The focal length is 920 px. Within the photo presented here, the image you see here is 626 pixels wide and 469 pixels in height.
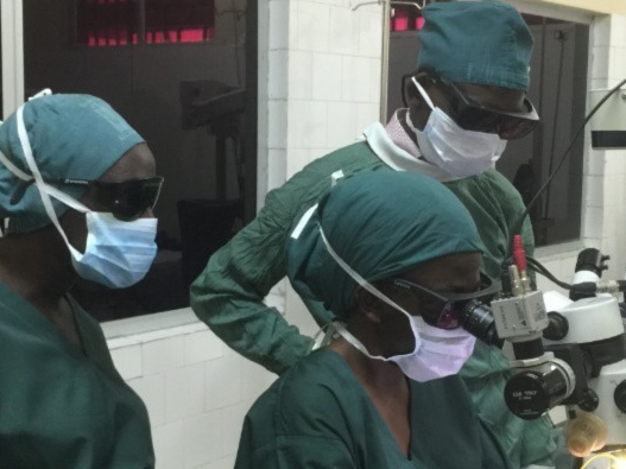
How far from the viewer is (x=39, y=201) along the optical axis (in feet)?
4.14

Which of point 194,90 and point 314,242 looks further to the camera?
point 194,90

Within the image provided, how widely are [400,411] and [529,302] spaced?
0.82 ft

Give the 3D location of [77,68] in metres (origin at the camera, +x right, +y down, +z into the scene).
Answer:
(-0.64, -0.45, 2.53)

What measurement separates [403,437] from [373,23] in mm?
1962

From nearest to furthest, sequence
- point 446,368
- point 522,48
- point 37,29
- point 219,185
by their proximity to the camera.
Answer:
1. point 446,368
2. point 522,48
3. point 37,29
4. point 219,185

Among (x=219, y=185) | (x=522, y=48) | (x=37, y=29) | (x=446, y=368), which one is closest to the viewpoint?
(x=446, y=368)

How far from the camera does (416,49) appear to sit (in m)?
3.49

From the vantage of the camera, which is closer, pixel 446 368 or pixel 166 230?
pixel 446 368

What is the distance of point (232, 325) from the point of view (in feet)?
5.89

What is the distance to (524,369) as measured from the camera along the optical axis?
4.31 feet

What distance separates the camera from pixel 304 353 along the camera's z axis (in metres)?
1.76

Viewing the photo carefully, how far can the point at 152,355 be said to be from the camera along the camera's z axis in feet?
8.40

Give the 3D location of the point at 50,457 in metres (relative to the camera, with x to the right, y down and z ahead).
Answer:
(-0.33, 0.29, 1.18)

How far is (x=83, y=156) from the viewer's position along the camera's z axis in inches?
50.2

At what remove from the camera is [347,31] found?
2.89 meters

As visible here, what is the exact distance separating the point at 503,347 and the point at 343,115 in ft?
5.66

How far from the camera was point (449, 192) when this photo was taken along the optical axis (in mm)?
1302

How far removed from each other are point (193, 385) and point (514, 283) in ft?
5.14

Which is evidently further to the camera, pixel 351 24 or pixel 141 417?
pixel 351 24

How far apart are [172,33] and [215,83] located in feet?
0.63

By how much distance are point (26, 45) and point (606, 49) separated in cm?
291

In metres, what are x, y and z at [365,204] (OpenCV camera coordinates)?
(0.07, -0.04, 1.22)
